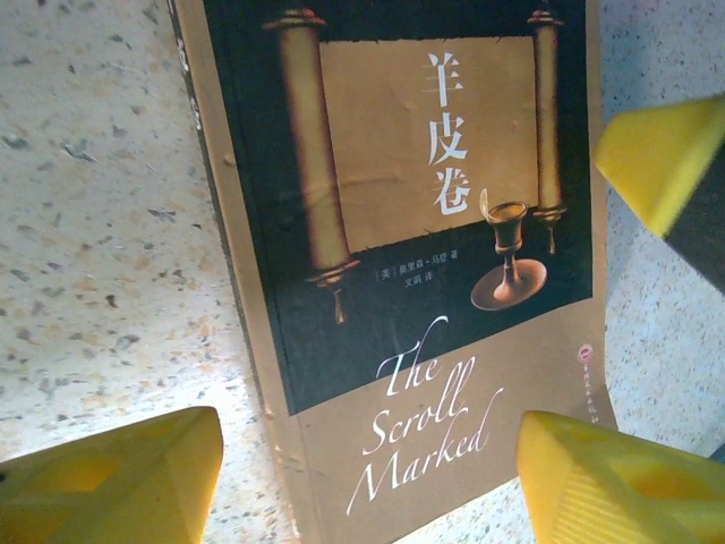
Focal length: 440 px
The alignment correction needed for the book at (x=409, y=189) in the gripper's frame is 1.2 cm to the right and 3.3 cm up.
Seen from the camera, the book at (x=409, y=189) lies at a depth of 13.7 cm.
